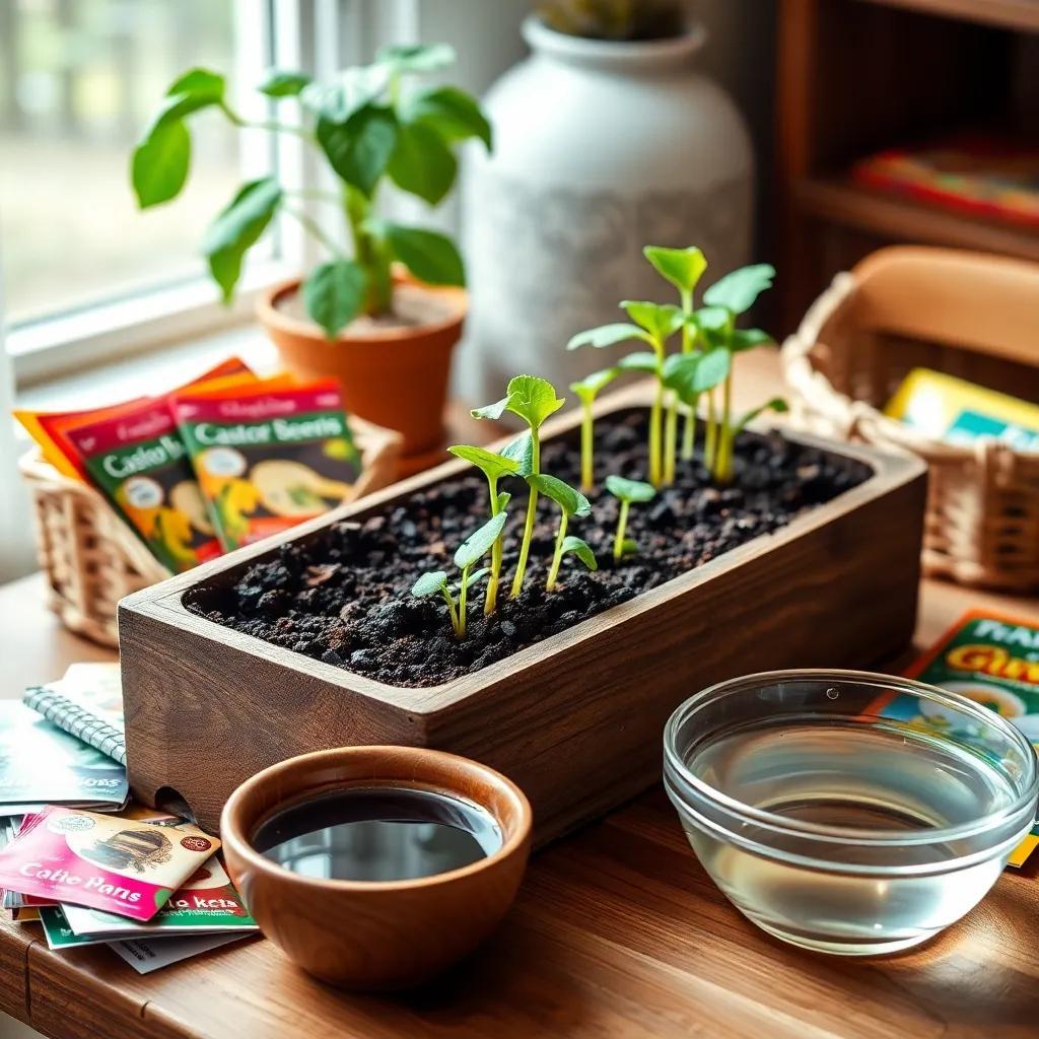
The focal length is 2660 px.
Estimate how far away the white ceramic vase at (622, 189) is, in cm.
176.3
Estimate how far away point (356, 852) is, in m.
1.103
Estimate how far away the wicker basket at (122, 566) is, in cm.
144.2
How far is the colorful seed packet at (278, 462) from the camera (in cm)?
148.4
